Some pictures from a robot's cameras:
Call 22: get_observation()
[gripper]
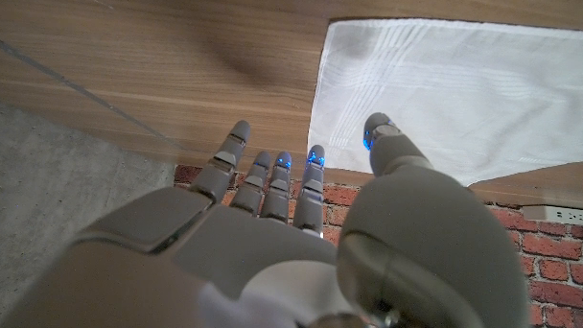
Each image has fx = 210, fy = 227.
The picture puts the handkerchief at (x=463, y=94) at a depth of one hundred ninety-five millimetres.
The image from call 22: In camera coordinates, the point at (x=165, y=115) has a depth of three hundred forty-one millimetres.
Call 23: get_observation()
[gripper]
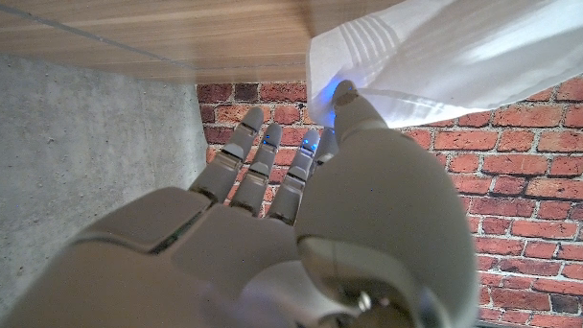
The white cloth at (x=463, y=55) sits one hundred fourteen millimetres from the camera.
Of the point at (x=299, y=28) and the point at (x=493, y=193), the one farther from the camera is the point at (x=493, y=193).
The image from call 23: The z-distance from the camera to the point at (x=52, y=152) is four hundred twenty-six millimetres.
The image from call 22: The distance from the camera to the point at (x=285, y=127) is three hundred twenty-one millimetres.
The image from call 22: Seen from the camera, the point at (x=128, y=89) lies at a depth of two hundred seventy millimetres.
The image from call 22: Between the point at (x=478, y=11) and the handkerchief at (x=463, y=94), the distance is ninety-one millimetres.
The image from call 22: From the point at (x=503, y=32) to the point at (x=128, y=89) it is three hundred sixty-three millimetres.
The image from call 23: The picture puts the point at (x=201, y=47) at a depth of three hundred thirty-two millimetres.
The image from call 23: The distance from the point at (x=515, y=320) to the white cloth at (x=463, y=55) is one thousand one hundred sixty-nine millimetres.
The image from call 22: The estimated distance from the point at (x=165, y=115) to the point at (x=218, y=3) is two hundred fifty-two millimetres.
